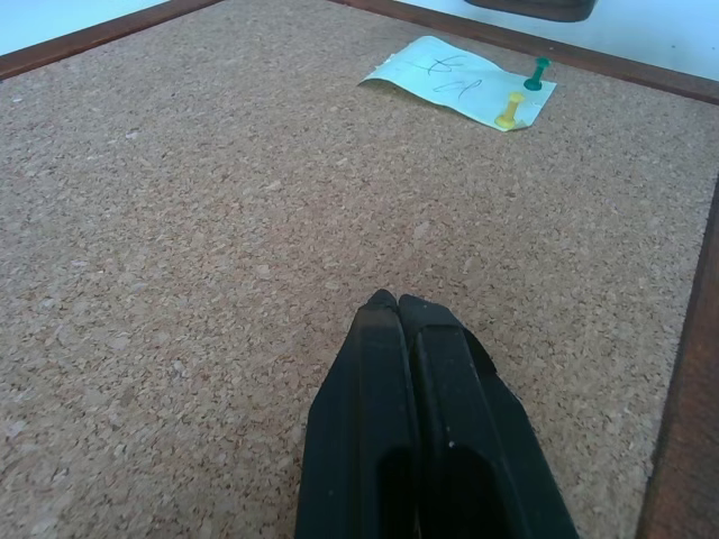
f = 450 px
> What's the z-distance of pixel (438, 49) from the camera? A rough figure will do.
207 mm.
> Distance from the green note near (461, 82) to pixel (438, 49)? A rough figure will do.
27 mm.
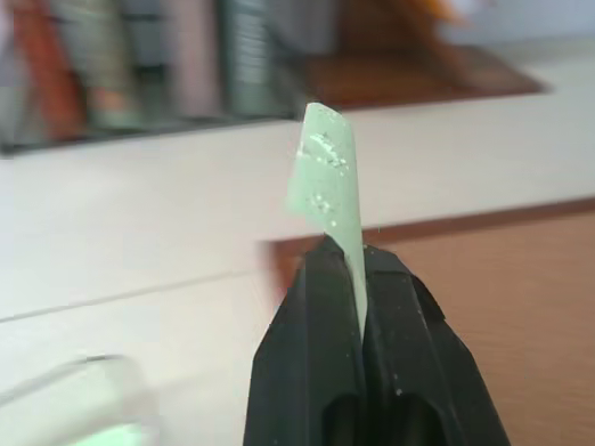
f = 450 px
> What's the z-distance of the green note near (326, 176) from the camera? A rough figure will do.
92 mm.
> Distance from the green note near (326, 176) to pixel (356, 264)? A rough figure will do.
22 mm.
